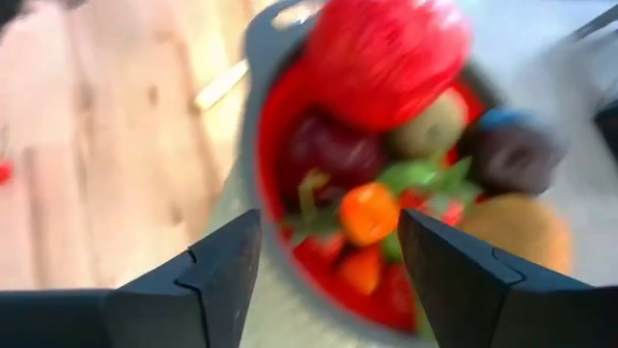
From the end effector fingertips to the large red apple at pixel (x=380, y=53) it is 0.08 m.
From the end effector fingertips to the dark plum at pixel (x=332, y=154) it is 0.07 m.
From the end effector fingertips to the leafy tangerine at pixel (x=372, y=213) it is 0.07 m.
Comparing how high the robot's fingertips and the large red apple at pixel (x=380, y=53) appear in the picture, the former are lower.
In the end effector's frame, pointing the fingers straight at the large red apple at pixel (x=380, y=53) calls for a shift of 0.02 m right and 0.06 m up.
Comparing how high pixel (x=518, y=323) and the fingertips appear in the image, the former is lower.
